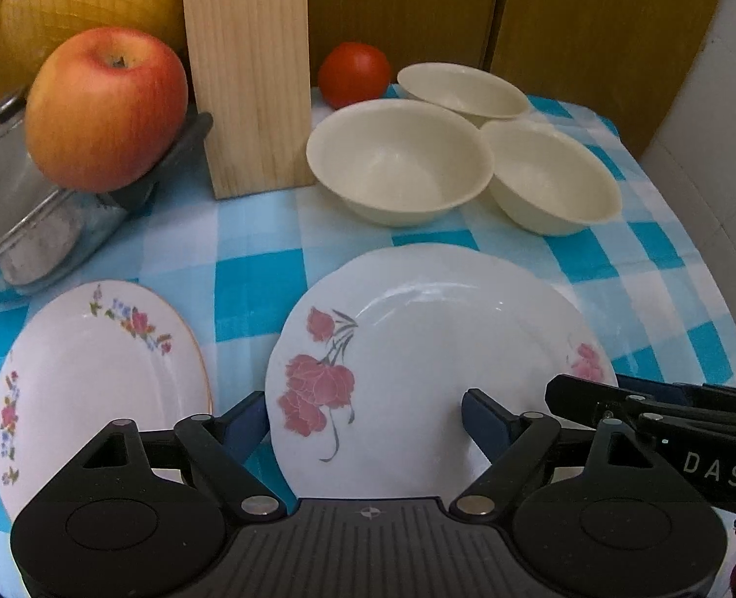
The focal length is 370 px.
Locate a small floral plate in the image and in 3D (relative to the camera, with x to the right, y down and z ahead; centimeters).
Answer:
[92,373], at (-16.0, 4.1, 16.5)

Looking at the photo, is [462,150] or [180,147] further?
[462,150]

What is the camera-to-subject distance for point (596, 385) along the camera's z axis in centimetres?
12.3

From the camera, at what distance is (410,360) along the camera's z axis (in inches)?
7.18

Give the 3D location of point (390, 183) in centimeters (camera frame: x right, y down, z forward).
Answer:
(1.6, -8.2, 25.0)

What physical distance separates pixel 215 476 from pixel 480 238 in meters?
0.217

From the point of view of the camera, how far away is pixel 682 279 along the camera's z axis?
24.0cm

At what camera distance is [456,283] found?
201mm

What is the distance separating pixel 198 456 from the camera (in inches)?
2.94

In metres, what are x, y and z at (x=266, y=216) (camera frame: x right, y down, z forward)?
(-0.068, -0.056, 0.235)

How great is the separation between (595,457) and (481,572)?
44 mm

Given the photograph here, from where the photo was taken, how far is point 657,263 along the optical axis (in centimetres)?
24.6

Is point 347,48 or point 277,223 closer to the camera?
point 277,223

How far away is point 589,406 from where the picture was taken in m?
0.124

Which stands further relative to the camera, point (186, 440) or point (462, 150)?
point (462, 150)

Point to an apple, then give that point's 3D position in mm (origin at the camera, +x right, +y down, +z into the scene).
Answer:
(106, 108), at (-100, -74, 99)

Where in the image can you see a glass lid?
(6, 184)

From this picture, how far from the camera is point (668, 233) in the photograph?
0.270m

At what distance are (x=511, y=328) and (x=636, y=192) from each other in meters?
0.263

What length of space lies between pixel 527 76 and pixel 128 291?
0.459 meters

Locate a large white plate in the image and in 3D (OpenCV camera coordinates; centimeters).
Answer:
[444, 354], at (4.0, 2.8, 18.4)
